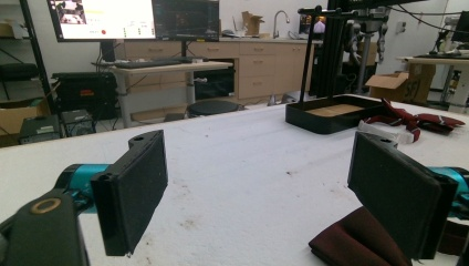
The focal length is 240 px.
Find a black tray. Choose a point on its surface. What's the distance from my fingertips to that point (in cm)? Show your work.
Where the fingertips would meet: at (254, 148), depth ≈ 11.4 cm
Black tray: at (323, 124), depth ≈ 38.1 cm
Forward = object depth - fingertip depth = 38.1 - 11.4 = 26.7 cm
Right of the fingertips ≈ 13.2 cm
Down from the fingertips ≈ -2.0 cm
Straight-line distance = sqrt(forward^2 + right^2 + down^2) = sqrt(26.7^2 + 13.2^2 + (-2.0)^2) = 29.9 cm
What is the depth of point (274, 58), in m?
3.108
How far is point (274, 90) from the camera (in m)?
3.264
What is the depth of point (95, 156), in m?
0.307
